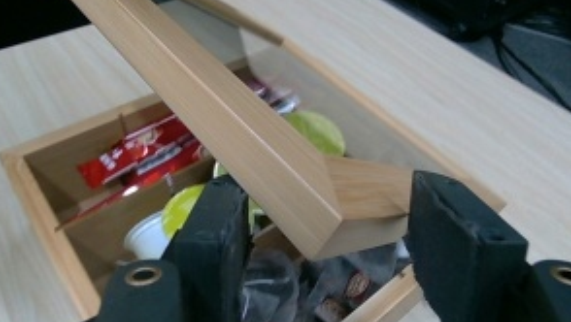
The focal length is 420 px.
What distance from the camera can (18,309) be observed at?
280 millimetres

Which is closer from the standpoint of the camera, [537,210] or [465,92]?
[537,210]

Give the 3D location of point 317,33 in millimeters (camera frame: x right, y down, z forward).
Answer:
(41, -161, 539)

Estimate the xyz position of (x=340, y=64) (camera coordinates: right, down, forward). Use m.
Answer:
(0.065, -0.112, 0.496)

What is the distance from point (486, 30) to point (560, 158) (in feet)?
5.044

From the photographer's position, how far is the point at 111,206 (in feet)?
0.829

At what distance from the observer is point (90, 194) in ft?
1.065

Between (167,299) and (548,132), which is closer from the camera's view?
(167,299)

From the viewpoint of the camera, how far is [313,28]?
54.8 centimetres

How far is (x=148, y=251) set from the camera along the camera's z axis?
0.860ft

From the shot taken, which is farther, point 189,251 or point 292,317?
point 292,317

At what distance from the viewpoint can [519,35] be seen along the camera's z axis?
1872 mm

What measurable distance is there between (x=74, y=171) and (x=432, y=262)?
28.5 cm

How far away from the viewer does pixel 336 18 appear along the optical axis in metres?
0.568

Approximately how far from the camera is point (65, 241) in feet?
0.766

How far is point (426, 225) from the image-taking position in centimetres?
8.8

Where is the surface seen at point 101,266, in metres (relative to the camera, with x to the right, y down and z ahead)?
(-0.122, 0.071, 0.280)

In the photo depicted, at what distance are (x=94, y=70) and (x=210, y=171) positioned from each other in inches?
9.85

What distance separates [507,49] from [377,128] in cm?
175.9

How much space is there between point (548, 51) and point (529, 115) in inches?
64.75

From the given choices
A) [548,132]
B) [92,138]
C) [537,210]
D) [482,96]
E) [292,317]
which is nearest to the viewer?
[292,317]

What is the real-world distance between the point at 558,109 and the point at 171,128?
43.2 centimetres

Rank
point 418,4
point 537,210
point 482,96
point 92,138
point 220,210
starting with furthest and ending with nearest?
point 418,4 → point 482,96 → point 537,210 → point 92,138 → point 220,210
